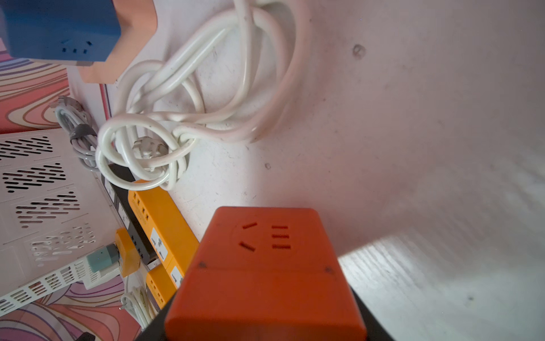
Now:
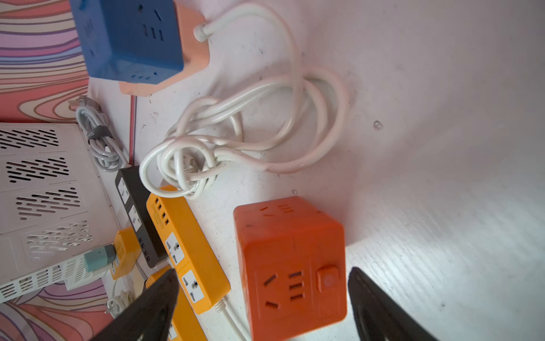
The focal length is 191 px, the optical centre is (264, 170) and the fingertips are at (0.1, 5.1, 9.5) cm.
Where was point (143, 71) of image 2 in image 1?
[71, 40]
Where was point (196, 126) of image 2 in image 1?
[145, 101]
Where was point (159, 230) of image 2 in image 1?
[143, 226]
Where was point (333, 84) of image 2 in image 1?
[289, 4]
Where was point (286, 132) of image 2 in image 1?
[245, 89]
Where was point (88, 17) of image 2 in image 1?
out of view
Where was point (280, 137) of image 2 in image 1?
[240, 97]
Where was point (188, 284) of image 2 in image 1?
[177, 280]
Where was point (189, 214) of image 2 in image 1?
[171, 206]
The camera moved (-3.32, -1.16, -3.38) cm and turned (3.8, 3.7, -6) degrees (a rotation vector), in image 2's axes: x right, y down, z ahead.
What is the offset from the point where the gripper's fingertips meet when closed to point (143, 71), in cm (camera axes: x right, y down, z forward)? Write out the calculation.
Same point in image 1: (71, 40)
Lens distortion: small
Without the rotation = (71, 40) rotated by (-3.8, -3.7, 6) degrees = (69, 30)
Parallax in x = 69 - 143 = -74 px
Pixels from centre = 69 - 264 = -195 px
Depth = (focal length * move right - pixels from centre * move ahead) / parallax = (191 * (-3.32) - (-195) * (-3.38)) / (-74) = (-634.12 - 659.1) / (-74) = -1293.22 / (-74) = 17.5 cm
Right of the camera ~ -11.1 cm
Down from the camera ~ -8.4 cm
Offset = (right, down, depth) - fingertips = (-11.1, -8.4, 17.5) - (0.1, 5.1, 9.5) = (-11.2, -13.5, 8.0) cm
Is that point where the fingertips would close? no
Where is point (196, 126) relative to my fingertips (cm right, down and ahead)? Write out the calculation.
Same point in image 1: (145, 101)
Lens distortion: small
Without the rotation = (145, 101) rotated by (-3.8, -3.7, 6) degrees = (138, 100)
Parallax in x = 138 - 196 = -58 px
Pixels from centre = 138 - 264 = -126 px
Depth = (focal length * move right - pixels from centre * move ahead) / parallax = (191 * (-3.32) - (-126) * (-3.38)) / (-58) = (-634.12 - 425.88) / (-58) = -1060 / (-58) = 18.3 cm
Right of the camera ~ -6.5 cm
Down from the camera ~ -3.9 cm
Offset = (right, down, depth) - fingertips = (-6.5, -3.9, 18.3) - (0.1, 5.1, 9.5) = (-6.6, -9.0, 8.8) cm
Is that point where the fingertips would close? no
